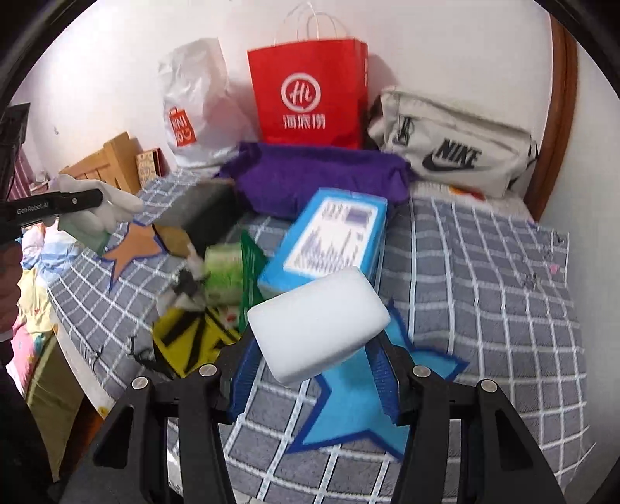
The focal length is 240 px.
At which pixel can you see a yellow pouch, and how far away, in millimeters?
(194, 341), 203 millimeters

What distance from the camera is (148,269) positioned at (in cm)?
29.6

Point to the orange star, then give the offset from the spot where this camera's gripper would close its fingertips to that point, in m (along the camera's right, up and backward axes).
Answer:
(132, 248), offset (-0.324, 0.063, -0.203)

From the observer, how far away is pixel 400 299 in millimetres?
243

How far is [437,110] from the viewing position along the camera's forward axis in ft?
1.09

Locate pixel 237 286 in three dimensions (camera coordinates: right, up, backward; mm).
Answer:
(-78, -23, -231)

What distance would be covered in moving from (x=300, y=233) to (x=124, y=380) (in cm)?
26.2

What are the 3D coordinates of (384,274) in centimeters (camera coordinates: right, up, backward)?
(7.9, -1.2, -26.6)

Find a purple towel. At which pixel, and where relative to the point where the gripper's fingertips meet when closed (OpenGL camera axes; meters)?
(318,175), offset (0.006, 0.204, -0.301)

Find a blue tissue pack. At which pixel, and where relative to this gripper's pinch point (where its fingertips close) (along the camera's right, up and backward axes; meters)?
[326,240], offset (0.010, 0.058, -0.097)

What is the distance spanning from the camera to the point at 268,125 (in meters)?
0.47

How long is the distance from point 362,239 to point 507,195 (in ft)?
1.48

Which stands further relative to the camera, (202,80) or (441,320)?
(202,80)

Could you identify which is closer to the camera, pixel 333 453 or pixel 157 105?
pixel 333 453

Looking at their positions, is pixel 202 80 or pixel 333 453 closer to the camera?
pixel 333 453

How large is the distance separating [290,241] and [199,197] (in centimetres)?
17.0

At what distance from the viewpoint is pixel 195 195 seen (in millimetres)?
305

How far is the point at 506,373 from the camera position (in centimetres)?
16.3

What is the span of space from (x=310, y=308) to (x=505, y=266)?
0.32m

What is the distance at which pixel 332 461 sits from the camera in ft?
0.45

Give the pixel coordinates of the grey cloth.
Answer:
(101,213)

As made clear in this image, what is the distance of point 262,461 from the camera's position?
0.14 meters

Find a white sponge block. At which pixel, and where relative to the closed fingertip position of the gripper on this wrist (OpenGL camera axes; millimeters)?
[318, 322], offset (0, 16, 46)
